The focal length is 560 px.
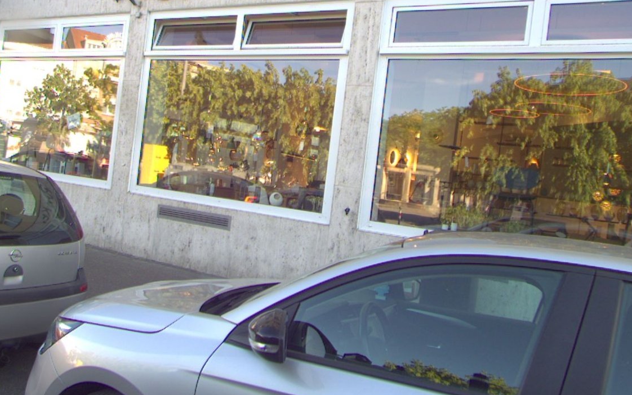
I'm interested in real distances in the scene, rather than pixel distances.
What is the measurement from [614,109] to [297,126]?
703 centimetres

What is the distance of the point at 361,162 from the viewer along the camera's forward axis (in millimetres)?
6508

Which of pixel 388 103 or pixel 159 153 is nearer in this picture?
pixel 388 103

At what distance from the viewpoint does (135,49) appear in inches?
315

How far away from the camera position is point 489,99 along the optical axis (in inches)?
582

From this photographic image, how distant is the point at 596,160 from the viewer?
50.2ft

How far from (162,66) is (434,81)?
585cm

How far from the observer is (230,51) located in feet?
24.1

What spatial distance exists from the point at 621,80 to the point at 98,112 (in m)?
12.9

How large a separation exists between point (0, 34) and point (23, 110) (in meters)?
1.42

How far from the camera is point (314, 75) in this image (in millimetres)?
12875

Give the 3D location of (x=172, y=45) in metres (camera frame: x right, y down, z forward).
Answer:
(-2.25, -2.29, 8.45)

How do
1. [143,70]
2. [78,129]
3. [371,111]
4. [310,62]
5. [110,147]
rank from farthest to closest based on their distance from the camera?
[78,129]
[110,147]
[143,70]
[310,62]
[371,111]

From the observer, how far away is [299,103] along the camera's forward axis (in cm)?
1240

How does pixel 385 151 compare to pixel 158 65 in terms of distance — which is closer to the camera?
pixel 385 151

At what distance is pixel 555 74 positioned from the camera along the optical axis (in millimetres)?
6558

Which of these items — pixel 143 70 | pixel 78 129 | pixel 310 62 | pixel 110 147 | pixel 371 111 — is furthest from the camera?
pixel 78 129

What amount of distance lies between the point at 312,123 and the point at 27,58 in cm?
636

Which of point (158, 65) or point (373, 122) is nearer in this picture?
point (373, 122)

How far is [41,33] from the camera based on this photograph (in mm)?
10480

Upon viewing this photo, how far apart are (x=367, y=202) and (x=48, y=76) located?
7.57 metres

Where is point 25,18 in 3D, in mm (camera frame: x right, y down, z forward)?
(-5050, -2991, 9143)

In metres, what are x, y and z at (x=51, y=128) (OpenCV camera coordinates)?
(-4.75, -1.19, 9.54)
